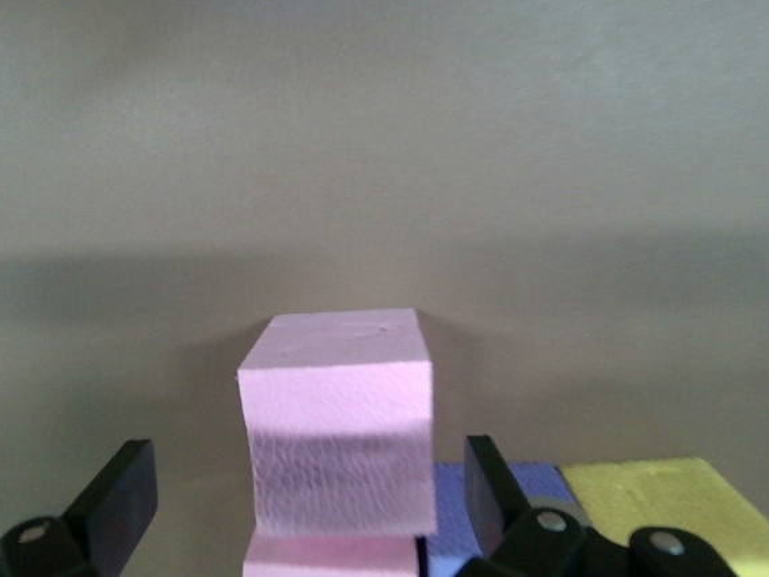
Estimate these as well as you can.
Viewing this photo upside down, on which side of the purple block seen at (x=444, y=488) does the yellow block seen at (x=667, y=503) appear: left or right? left
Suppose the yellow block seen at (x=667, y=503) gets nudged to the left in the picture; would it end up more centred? yes
